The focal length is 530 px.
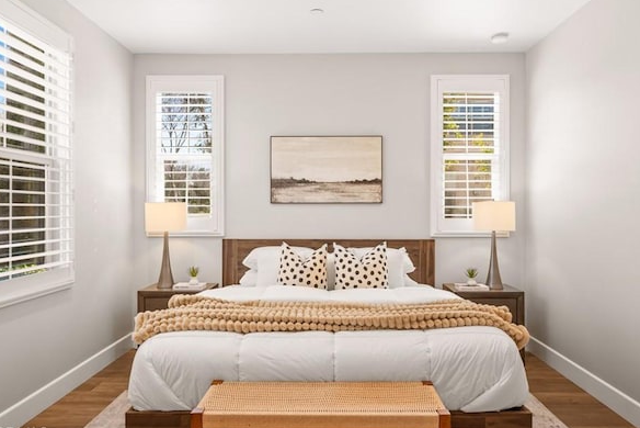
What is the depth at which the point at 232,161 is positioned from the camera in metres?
4.93

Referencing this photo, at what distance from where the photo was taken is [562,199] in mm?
4085

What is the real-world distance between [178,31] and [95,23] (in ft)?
2.02

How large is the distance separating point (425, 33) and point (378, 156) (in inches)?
45.0

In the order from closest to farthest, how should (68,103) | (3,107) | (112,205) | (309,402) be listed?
(309,402), (3,107), (68,103), (112,205)

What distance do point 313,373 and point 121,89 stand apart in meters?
3.25

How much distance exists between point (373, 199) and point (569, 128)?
1.74 m

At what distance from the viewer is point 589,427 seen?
302 centimetres

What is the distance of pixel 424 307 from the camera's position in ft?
10.1

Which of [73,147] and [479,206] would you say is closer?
[73,147]

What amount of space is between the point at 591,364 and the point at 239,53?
385 cm

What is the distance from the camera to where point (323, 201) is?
489cm

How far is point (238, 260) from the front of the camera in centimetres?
488

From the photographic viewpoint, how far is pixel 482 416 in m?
2.55

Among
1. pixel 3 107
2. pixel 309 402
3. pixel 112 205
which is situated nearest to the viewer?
pixel 309 402

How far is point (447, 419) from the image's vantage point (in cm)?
223

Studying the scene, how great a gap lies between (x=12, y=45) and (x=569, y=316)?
13.6 feet

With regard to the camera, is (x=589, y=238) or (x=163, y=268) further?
(x=163, y=268)

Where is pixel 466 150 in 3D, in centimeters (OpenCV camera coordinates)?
(135, -58, 485)

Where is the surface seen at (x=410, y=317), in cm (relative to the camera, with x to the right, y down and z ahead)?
(49, 56, 287)

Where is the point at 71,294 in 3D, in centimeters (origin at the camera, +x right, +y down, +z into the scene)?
(-174, 57, 375)

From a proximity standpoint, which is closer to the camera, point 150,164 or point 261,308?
point 261,308

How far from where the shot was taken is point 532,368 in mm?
4206
